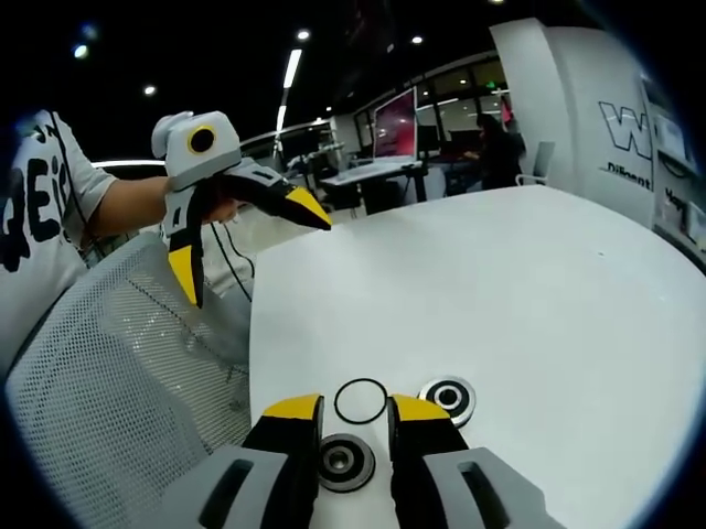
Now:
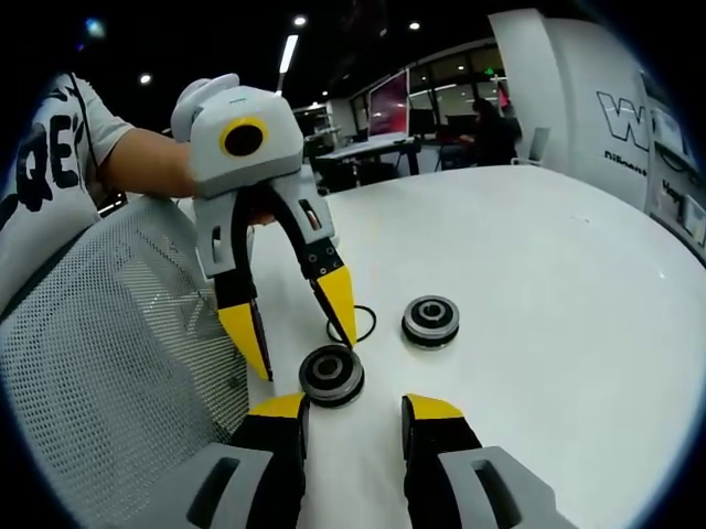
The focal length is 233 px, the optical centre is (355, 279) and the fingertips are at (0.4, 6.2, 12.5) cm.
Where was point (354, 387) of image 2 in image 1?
[365, 479]
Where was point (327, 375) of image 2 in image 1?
[338, 469]
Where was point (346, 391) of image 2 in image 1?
[358, 484]
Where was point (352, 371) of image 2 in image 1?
[363, 466]
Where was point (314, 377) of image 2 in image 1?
[326, 470]
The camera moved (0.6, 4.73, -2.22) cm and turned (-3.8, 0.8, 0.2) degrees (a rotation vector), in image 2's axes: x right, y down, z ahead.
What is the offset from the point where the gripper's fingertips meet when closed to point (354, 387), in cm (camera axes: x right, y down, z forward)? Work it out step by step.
Match in image 1: (365, 479)
Lens distortion: too large to triangulate
Estimated depth: about 13.1 cm
Right of the camera: about -0.1 cm
Down from the camera: about 6.6 cm
From the fingertips = (right, down, depth) - fingertips = (-0.1, 6.6, 13.1) - (0.4, 6.2, 12.5) = (-0.5, 0.4, 0.6) cm
Would the fingertips close on that exact spot? maybe
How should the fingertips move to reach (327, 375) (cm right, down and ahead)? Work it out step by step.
Match in image 1: (338, 469)
Lens distortion: too large to triangulate
Estimated depth: about 13.6 cm
Right of the camera: about -1.8 cm
Down from the camera: about 6.0 cm
From the fingertips = (right, down, depth) - fingertips = (-1.8, 6.0, 13.6) - (0.4, 6.2, 12.5) = (-2.2, -0.2, 1.1) cm
Would the fingertips close on that exact spot? maybe
